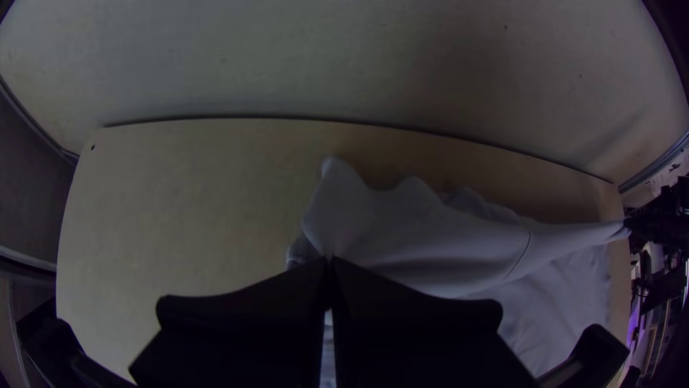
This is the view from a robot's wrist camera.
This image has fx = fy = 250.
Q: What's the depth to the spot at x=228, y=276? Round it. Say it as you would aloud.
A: eighteen centimetres
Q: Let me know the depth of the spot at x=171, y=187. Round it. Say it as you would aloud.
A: nineteen centimetres
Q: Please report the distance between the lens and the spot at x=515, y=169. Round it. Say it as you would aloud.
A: twenty-seven centimetres
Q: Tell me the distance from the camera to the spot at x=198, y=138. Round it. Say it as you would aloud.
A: twenty-two centimetres
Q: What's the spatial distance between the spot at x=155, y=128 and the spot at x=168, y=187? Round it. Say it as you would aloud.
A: eight centimetres
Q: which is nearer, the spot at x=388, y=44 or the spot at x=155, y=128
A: the spot at x=388, y=44
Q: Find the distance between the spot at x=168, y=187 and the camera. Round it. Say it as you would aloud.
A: nineteen centimetres
